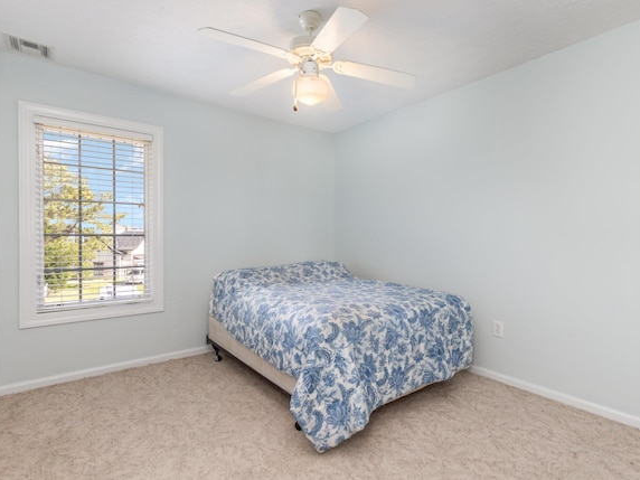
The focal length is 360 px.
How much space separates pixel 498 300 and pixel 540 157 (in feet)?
3.65

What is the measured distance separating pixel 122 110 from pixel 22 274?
1462 mm

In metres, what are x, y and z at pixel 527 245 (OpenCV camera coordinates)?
(1.53, 0.04, 2.55)

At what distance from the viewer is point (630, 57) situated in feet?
6.77

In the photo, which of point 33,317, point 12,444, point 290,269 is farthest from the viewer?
point 290,269

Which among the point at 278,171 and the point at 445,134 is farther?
the point at 278,171

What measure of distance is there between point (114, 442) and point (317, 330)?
1.27 metres

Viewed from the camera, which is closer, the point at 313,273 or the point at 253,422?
the point at 253,422

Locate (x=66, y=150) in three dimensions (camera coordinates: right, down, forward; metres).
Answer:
(-1.96, -0.69, 2.84)

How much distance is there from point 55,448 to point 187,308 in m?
1.50

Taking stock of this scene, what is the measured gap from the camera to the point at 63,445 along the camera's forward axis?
198 cm

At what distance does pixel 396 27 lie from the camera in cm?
212

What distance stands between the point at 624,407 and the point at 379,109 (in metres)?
3.01

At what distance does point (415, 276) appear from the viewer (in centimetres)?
339

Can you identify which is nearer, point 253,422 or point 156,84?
point 253,422

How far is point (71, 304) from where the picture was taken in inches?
112

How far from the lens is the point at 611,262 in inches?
84.4

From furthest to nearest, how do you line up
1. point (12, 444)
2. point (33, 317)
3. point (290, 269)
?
point (290, 269) > point (33, 317) > point (12, 444)

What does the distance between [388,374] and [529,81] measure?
2301mm

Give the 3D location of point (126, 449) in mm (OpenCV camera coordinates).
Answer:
(-1026, 1117, 1942)

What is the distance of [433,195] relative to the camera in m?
3.22

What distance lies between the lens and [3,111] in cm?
257

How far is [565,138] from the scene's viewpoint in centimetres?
235
